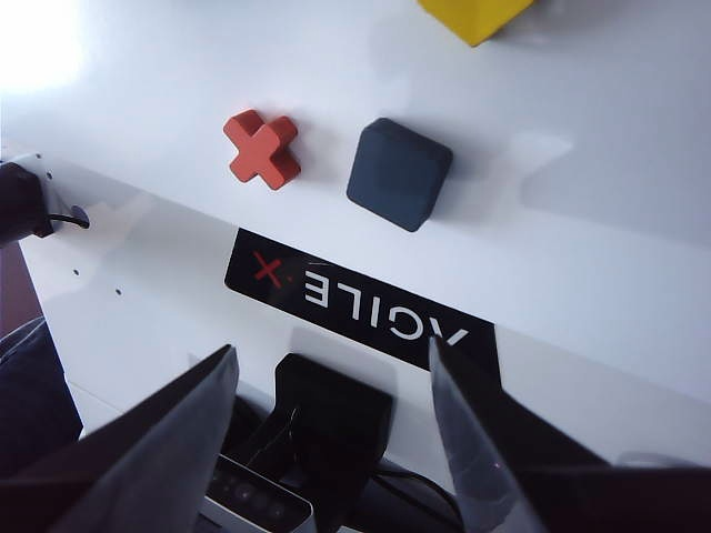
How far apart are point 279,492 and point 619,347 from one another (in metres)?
0.184

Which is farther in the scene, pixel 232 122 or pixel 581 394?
pixel 581 394

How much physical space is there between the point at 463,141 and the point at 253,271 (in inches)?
7.26

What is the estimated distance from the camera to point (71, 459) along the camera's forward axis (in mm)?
69

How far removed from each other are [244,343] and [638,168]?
28.2 centimetres

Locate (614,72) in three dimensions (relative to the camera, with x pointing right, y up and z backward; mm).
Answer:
(74, 56, -148)

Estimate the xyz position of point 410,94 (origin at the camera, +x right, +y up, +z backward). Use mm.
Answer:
(17, 59, -177)

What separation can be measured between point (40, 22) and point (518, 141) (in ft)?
0.749

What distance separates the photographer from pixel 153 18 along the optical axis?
0.210 metres

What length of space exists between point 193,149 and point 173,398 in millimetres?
174

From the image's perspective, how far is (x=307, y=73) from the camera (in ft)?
0.626

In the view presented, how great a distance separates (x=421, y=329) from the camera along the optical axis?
0.288m

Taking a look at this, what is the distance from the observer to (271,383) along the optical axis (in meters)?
0.378

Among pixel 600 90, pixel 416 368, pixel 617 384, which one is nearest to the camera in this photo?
pixel 600 90

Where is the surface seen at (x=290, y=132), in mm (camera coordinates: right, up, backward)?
(-28, 52, -198)

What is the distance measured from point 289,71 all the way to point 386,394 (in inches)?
8.30

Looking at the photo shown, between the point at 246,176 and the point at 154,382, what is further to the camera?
the point at 154,382

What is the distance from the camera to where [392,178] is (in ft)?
0.582

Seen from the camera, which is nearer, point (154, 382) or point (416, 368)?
point (416, 368)

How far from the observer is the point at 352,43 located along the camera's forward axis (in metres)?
0.177

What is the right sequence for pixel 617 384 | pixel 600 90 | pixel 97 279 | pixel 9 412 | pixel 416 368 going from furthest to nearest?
pixel 9 412 → pixel 97 279 → pixel 416 368 → pixel 617 384 → pixel 600 90

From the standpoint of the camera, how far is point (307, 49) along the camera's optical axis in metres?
0.186

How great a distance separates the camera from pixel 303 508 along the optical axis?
0.262 meters
